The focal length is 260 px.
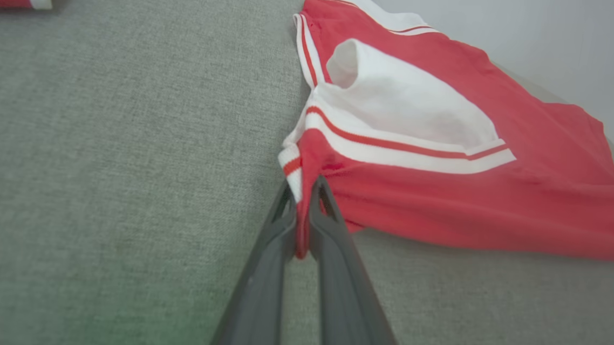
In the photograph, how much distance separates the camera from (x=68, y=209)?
9.3 cm

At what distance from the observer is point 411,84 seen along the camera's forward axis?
158 mm

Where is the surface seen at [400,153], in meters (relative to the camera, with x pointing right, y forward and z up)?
(0.052, 0.148, 0.010)

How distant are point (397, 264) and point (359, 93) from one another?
0.095 m

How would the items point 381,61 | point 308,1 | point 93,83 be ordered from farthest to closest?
point 308,1 → point 381,61 → point 93,83

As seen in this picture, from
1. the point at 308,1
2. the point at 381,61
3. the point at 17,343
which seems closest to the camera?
the point at 17,343

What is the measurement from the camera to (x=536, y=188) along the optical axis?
188 mm

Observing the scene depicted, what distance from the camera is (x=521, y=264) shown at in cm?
16.7

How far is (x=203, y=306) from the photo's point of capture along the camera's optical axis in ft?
0.307

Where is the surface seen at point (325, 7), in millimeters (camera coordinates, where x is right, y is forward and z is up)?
(16, 232, 145)

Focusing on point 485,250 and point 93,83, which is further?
point 485,250

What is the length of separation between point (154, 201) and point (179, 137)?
3.4 cm

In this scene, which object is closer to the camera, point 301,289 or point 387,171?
point 301,289

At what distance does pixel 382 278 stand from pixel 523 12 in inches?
28.61

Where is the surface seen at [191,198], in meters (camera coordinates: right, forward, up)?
(-0.050, 0.112, -0.011)

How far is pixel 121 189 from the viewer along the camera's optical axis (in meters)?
0.103

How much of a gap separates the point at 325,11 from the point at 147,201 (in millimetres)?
214

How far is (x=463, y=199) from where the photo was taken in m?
0.157

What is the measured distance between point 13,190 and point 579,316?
31.0 centimetres

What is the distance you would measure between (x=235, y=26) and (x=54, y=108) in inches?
4.79

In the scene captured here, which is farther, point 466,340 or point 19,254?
point 466,340

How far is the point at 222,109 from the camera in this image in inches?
5.52

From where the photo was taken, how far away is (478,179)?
17.0 cm
